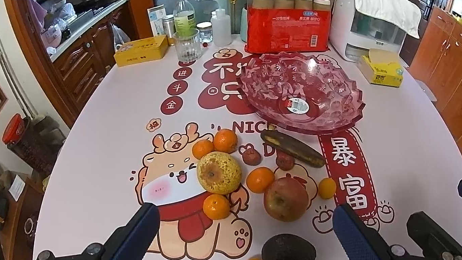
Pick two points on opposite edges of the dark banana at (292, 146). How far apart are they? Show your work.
Real span ≈ 12.7 cm
Opposite edges: (262, 131), (325, 163)
Apparent span = sqrt((325 - 262)^2 + (163 - 131)^2) = 71 px
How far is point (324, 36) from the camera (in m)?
0.581
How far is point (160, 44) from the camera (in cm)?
57.8
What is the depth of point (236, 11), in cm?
66.1
